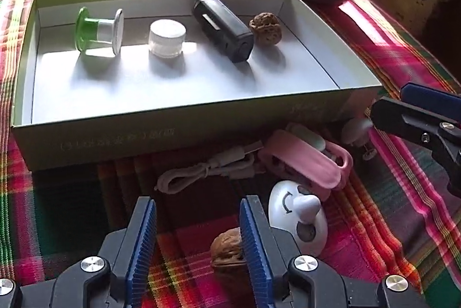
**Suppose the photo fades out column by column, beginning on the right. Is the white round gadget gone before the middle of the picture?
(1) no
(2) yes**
(2)

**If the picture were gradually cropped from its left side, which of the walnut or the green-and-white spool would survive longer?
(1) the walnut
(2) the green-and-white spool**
(1)

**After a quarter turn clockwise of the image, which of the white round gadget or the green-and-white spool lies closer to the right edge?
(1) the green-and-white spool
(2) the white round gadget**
(1)

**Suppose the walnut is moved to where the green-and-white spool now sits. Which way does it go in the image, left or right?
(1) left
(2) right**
(1)

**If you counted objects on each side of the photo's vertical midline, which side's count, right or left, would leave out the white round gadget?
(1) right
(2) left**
(2)

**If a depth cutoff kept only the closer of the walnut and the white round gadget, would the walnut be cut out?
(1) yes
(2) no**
(1)

